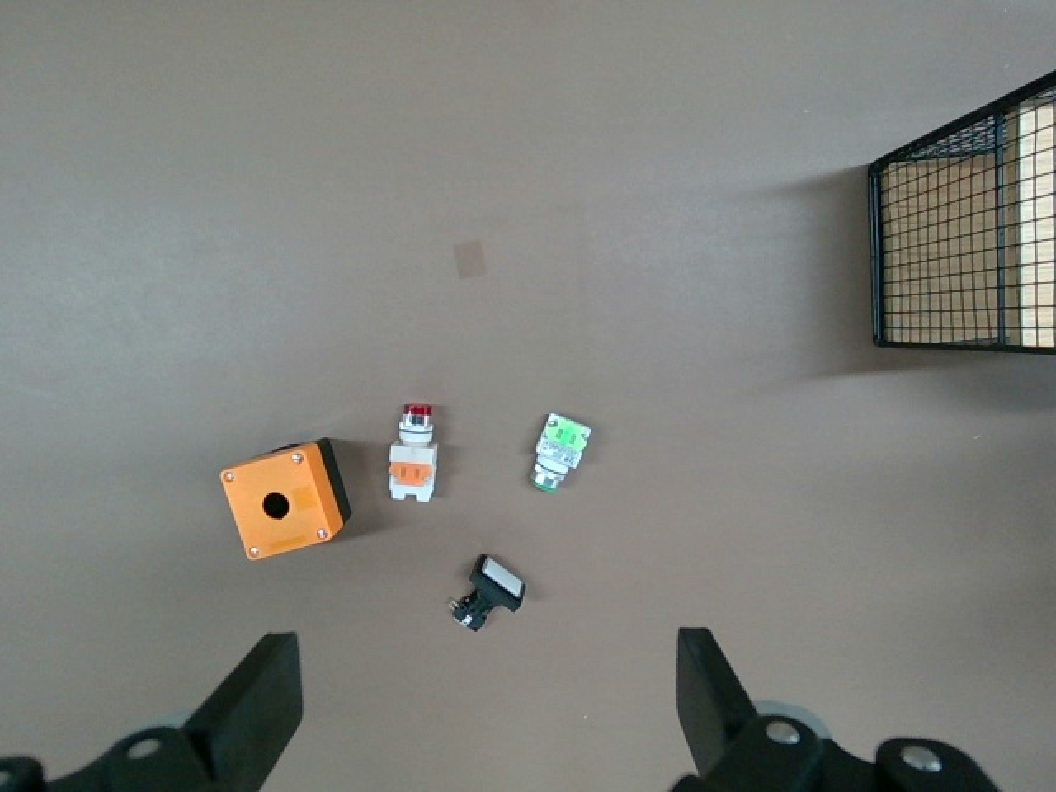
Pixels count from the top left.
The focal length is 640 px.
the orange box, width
0.089 m

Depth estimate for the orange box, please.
0.517 m

